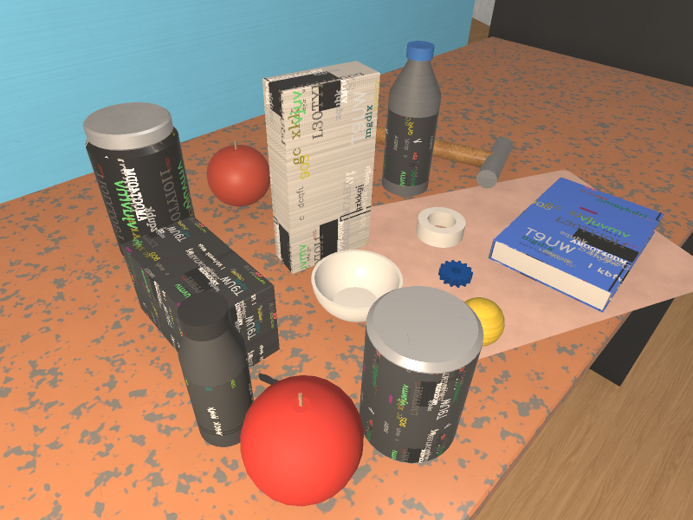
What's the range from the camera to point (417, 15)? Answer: roughly 43.3 inches
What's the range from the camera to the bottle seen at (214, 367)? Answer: roughly 12.0 inches
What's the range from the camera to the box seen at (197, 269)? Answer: roughly 15.5 inches
